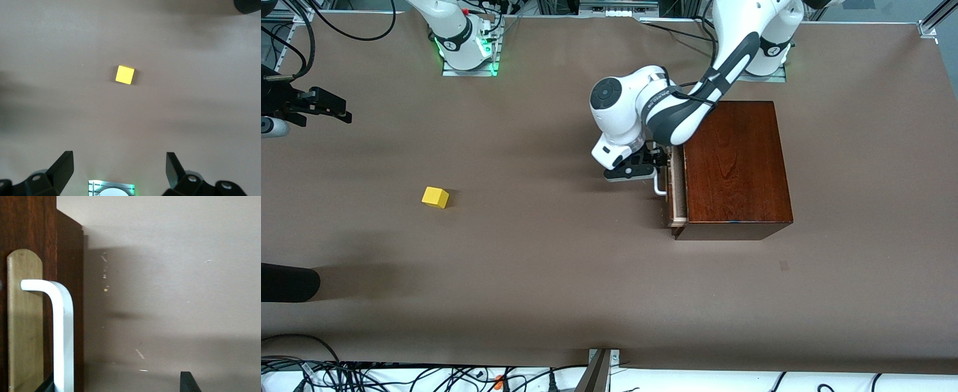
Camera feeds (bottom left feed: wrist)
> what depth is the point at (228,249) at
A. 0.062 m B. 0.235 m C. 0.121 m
B.
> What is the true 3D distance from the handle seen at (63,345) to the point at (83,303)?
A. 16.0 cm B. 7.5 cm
A.
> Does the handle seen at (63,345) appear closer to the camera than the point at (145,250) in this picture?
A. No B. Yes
B.
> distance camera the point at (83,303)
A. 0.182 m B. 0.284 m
B.
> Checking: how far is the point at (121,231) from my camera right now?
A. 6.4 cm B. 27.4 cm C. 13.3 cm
B.
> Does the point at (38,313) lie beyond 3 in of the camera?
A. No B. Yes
B.
